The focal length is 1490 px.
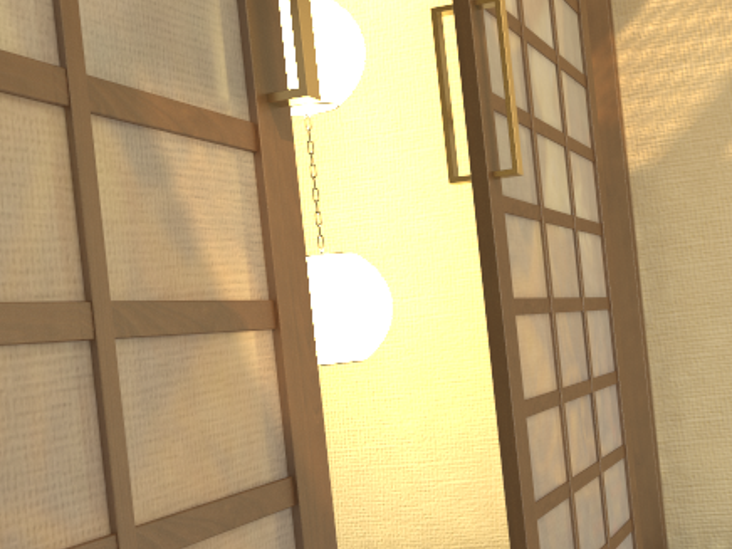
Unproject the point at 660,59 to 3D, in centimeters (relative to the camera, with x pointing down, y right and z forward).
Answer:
(-64, 88, 454)

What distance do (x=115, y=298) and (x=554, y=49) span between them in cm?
227

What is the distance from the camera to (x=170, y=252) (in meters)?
1.30

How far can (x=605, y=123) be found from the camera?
448 cm

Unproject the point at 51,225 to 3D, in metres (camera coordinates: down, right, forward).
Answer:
(-0.04, -0.24, 1.11)

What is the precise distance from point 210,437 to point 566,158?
2.09m

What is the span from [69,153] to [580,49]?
105 inches

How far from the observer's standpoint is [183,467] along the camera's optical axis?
1273 millimetres

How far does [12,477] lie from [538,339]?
188 cm

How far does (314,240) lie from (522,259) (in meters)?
2.13

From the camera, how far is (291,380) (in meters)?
1.52

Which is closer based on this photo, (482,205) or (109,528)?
(109,528)

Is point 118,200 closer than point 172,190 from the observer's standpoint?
Yes

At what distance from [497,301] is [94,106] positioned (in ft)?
4.57

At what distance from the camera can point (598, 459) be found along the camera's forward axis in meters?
3.27

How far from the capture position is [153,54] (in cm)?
132

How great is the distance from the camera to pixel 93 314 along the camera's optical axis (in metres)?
1.14

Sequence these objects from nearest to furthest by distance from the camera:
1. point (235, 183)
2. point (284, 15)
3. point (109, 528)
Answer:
1. point (109, 528)
2. point (235, 183)
3. point (284, 15)

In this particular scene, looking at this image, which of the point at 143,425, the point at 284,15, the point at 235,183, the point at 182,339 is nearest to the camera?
the point at 143,425

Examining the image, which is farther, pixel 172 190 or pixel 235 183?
pixel 235 183

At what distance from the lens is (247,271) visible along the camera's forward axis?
1467 mm

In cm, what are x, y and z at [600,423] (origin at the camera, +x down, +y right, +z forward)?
(34, 53, 337)

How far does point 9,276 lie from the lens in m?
1.04
